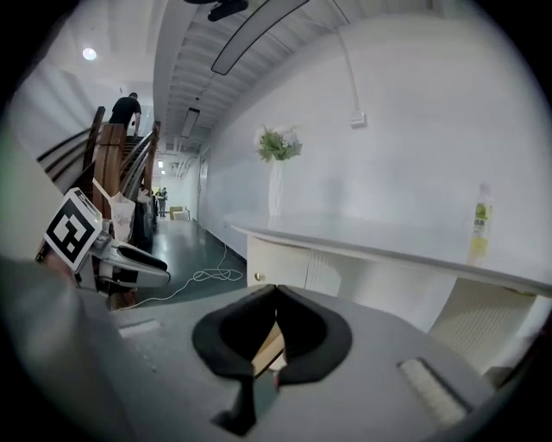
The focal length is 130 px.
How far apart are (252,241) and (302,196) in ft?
2.039

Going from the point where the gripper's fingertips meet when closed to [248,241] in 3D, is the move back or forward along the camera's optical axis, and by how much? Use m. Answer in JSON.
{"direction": "forward", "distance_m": 0.330}

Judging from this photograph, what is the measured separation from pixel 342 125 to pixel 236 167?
138.6 cm

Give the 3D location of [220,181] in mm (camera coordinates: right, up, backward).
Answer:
(-972, 700, -2114)

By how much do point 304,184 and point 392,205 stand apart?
565 millimetres

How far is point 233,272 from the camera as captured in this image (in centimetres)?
141.0

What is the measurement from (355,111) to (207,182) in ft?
9.901

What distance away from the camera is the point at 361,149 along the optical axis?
1.955ft

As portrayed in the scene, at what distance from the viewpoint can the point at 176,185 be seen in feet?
14.287

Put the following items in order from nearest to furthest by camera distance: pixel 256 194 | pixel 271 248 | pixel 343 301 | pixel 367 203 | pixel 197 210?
1. pixel 343 301
2. pixel 271 248
3. pixel 367 203
4. pixel 256 194
5. pixel 197 210

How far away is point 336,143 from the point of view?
2.287ft

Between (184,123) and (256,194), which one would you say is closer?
(256,194)

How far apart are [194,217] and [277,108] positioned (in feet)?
13.632

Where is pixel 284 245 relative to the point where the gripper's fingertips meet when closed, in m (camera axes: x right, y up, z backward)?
(0.027, -0.008, -0.226)

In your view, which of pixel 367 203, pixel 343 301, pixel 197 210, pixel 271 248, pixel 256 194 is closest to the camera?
pixel 343 301

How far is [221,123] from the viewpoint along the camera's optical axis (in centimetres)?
218.0

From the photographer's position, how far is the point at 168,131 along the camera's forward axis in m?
2.405

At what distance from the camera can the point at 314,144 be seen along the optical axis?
0.812 metres

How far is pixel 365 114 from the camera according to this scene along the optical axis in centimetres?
53.9

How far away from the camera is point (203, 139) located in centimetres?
277.2

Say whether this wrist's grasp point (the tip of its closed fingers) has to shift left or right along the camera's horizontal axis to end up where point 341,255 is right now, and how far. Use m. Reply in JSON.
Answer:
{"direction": "right", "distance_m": 0.199}

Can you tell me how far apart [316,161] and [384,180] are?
17.39 inches

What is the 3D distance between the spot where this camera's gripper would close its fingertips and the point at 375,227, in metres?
0.691

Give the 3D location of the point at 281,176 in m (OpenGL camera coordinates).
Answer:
(0.019, 0.165, -0.457)

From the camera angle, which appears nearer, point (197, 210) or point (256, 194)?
point (256, 194)

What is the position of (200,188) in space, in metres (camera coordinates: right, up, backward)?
(-2.124, 0.935, -3.303)

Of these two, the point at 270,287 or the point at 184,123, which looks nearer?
the point at 270,287
